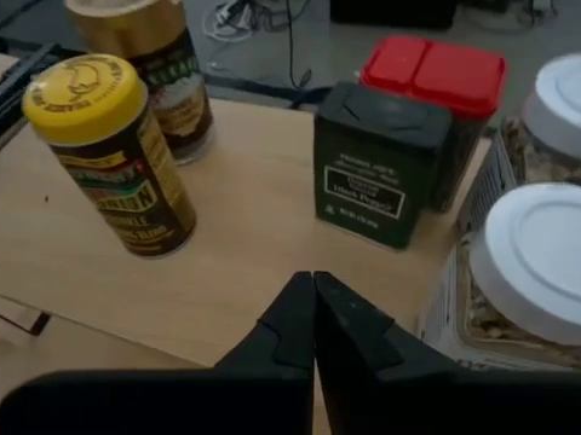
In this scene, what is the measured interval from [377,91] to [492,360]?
4.87 inches

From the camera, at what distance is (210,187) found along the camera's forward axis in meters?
0.267

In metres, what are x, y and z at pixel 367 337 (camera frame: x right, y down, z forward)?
(0.013, 0.021, 0.068)

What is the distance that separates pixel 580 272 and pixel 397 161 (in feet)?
0.292

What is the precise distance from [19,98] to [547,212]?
66.5 centimetres

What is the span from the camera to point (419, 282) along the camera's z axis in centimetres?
21.9

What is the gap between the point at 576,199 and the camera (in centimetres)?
11.6

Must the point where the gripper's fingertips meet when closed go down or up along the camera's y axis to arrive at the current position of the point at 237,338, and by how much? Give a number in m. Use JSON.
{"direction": "down", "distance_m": 0.046}

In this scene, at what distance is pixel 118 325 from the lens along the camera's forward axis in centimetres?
21.6

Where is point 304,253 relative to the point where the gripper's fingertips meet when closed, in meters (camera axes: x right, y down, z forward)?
(0.002, 0.002, 0.125)

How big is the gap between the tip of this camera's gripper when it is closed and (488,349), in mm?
62

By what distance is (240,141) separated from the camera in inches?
11.44

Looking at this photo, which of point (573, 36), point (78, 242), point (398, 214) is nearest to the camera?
point (398, 214)

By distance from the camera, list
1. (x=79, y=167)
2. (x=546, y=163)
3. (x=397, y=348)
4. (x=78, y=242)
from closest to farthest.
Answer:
(x=397, y=348) < (x=546, y=163) < (x=79, y=167) < (x=78, y=242)

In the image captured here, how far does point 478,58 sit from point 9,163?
1.078 ft

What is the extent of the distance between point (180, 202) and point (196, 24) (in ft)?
7.513

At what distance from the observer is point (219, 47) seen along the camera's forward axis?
203.6 cm

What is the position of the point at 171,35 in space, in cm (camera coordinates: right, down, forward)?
(-6.5, -9.9, 21.1)

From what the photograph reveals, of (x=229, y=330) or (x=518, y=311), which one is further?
(x=229, y=330)

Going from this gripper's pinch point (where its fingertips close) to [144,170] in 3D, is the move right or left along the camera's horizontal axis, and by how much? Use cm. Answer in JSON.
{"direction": "left", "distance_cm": 7.7}

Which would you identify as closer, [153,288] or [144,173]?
[144,173]

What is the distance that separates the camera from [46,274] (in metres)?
0.237

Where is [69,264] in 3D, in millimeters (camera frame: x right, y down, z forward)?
(-138, 29, 240)

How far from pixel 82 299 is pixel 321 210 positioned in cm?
15.1

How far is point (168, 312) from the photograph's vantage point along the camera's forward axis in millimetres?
218

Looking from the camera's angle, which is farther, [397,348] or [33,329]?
[33,329]

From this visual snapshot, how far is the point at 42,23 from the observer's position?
2.346 m
